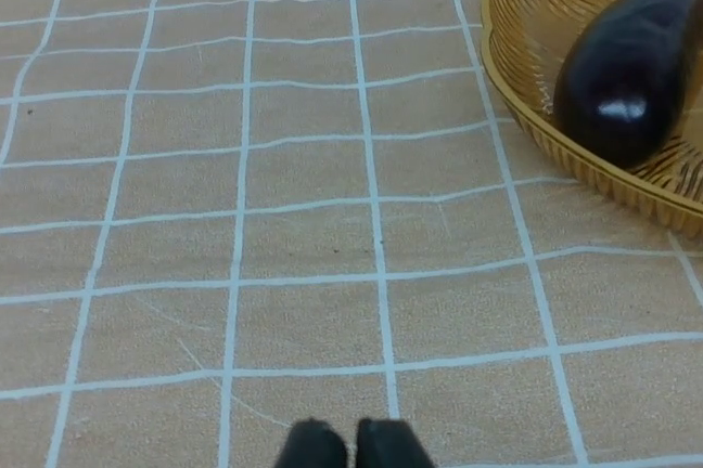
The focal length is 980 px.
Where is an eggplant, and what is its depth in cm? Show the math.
Location: (634, 53)
Opposite edges: (590, 22), (694, 69)
Apparent size = sqrt((694 - 590)^2 + (69 - 22)^2) = 114 px
Real size: about 4.0 cm
Depth = focal length * real size / apparent size = 980 * 4.0 / 114 = 34.4 cm
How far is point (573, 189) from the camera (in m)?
0.340
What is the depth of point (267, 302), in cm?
31.6
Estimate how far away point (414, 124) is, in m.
0.383
